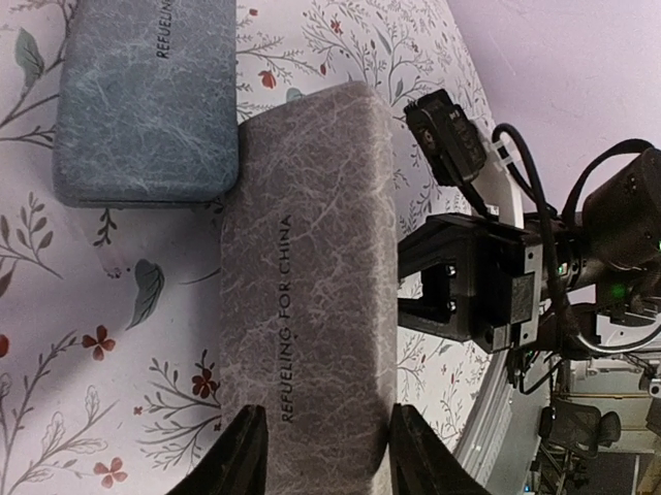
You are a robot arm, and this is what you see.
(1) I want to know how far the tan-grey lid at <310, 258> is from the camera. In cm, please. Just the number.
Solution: 10.8
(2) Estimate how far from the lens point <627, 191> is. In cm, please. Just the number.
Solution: 14.3
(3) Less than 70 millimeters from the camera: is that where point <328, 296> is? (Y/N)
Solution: N
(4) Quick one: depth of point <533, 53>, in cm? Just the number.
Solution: 47.1
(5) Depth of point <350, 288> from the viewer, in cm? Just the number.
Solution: 10.0
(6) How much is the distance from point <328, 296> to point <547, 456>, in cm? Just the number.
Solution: 342.5
